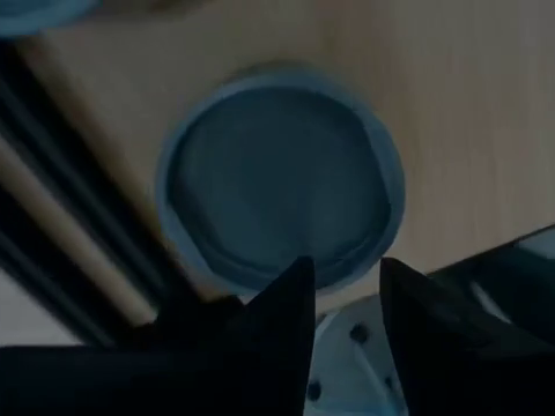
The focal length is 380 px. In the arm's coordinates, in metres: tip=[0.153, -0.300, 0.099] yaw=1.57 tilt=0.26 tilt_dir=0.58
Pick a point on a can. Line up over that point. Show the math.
Can: pixel (282, 186)
Going straight down, the gripper lands at: (327, 199)
Error right in the picture: about -0.017 m
Error up in the picture: about 0.004 m
Picture right, in the arm's axes = (cos(yaw), sin(yaw)) = (cos(1.57), sin(1.57)) = (0.001, 1.000)
Picture up, in the arm's axes = (-sin(yaw), cos(yaw)) = (-1.000, 0.001)
Move = error right * picture right + error up * picture up = -0.017 * (0.001, 1.000) + 0.004 * (-1.000, 0.001) = (-0.004, -0.017) m
Target = tip + move = (0.153, -0.300) + (-0.004, -0.017) = (0.149, -0.317) m
Distance to move = sqrt((-0.004)^2 + (-0.017)^2) = 0.017 m
Already lined up (within 0.02 m)? 0.017 < 0.02, so yes
